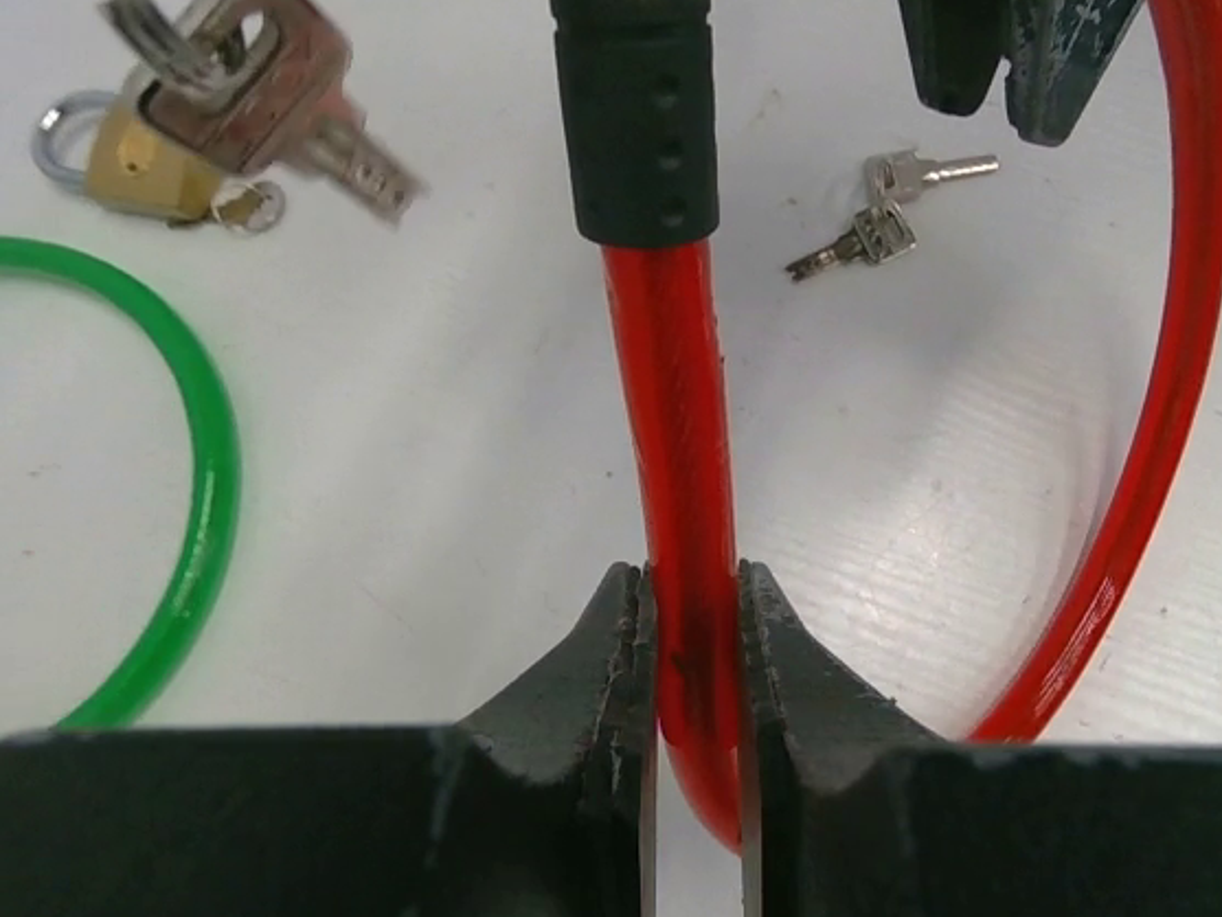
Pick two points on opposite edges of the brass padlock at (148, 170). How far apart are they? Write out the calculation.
Actual span ≈ 4.4 cm
Edges: (95, 144), (211, 202)
Apparent span = √((211 − 95)² + (202 − 144)²) = 130 px
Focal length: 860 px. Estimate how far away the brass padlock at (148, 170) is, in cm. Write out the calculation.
Depth = focal length × actual span ÷ apparent span = 860 × 4.4 ÷ 130 = 29.1 cm
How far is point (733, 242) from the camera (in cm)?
27.7
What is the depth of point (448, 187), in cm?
29.5
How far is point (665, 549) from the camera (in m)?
0.121
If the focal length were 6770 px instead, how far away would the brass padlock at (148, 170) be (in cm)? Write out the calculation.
Depth = focal length × actual span ÷ apparent span = 6770 × 4.4 ÷ 130 = 229.1 cm
